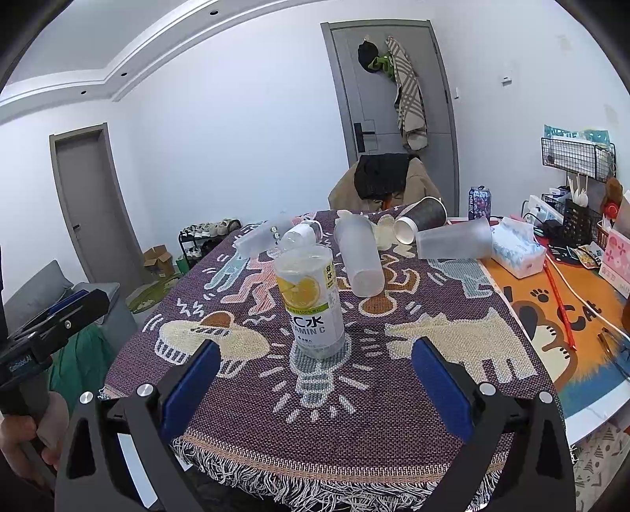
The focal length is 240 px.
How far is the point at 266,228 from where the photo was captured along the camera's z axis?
605 mm

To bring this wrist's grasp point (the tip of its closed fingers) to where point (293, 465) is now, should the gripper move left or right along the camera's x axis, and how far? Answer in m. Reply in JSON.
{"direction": "left", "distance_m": 0.021}

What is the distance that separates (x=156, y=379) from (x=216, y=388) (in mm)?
115

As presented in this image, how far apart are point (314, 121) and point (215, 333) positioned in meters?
1.784

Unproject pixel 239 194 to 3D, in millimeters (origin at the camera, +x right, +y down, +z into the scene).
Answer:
(-672, -669, 2005)

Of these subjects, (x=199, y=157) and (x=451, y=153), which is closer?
(x=451, y=153)

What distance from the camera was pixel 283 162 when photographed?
1821mm

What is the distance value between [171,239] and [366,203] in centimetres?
222.6

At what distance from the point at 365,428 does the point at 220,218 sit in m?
2.262

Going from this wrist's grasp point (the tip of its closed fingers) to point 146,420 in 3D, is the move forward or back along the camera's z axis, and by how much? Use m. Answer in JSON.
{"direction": "back", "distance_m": 0.082}

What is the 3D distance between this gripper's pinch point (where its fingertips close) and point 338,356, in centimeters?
17.6

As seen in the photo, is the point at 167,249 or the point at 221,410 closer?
the point at 221,410

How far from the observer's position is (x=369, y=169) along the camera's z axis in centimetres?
109.8

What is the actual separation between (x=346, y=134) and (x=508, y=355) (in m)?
1.820

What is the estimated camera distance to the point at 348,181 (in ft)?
3.889

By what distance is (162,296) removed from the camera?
214.8cm

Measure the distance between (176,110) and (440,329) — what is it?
2555 mm

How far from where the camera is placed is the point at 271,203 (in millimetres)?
2011

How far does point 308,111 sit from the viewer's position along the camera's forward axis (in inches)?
62.32

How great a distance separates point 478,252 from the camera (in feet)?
1.268

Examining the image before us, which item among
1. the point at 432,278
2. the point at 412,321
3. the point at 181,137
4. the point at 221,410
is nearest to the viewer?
the point at 221,410

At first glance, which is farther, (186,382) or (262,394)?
(262,394)

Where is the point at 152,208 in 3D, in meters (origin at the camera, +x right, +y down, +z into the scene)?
(-1.820, -0.680, 2.201)

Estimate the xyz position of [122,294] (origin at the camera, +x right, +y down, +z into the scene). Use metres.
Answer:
(-2.223, 0.290, 2.137)

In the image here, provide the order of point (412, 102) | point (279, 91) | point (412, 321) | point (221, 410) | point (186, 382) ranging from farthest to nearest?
point (279, 91)
point (412, 102)
point (412, 321)
point (221, 410)
point (186, 382)

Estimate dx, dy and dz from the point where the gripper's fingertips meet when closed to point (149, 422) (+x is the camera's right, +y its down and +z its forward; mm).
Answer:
(-49, 7, -82)

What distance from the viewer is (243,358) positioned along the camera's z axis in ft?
1.008
